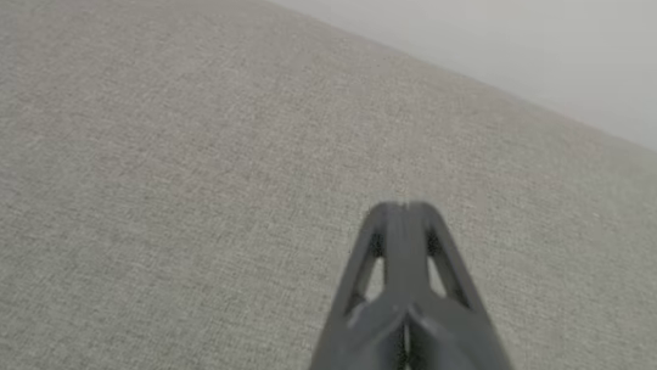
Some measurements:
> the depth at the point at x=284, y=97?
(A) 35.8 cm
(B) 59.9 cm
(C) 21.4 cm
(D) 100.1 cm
A
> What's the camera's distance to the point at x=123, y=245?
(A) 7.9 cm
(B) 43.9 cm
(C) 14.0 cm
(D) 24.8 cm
D
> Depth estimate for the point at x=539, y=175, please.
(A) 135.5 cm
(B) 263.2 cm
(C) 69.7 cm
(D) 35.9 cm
D
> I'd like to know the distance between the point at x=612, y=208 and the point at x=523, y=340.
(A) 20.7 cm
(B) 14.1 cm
B
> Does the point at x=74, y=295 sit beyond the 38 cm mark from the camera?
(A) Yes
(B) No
B
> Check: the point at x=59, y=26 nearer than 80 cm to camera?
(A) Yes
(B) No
A
